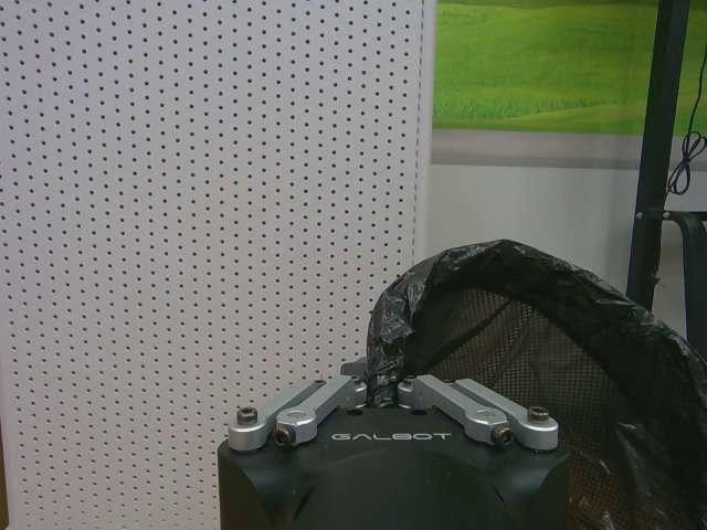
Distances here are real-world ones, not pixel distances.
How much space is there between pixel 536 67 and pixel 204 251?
943 millimetres

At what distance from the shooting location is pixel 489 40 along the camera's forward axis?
3.418 feet

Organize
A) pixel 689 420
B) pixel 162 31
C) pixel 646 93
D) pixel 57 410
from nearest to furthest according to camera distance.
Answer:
pixel 689 420
pixel 162 31
pixel 57 410
pixel 646 93

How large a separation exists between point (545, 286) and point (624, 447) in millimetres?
109

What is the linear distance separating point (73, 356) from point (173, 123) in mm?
318

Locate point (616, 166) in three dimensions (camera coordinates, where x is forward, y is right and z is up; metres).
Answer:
(1.107, 0.669, 0.268)

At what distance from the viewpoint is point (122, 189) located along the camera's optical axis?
20.55 inches

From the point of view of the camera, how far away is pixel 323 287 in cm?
55.7

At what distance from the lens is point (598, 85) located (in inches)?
42.30

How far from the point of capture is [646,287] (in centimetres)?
99.7

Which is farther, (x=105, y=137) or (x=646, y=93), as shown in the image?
(x=646, y=93)

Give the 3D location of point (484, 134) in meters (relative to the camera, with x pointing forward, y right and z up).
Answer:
(1.072, 0.317, 0.337)

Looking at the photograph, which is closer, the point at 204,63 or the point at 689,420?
the point at 689,420

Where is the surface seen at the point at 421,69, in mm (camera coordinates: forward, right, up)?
(536, 81, 250)

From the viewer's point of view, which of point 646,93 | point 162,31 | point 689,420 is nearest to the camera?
point 689,420

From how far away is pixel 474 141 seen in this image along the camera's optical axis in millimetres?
1072

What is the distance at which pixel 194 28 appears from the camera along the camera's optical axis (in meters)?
0.505

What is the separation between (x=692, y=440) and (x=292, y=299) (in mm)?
420

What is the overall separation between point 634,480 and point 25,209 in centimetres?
65.3

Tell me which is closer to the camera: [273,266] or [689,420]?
[689,420]

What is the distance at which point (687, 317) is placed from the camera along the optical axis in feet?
2.868

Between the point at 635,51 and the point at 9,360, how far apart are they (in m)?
1.410

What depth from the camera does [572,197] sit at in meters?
1.110
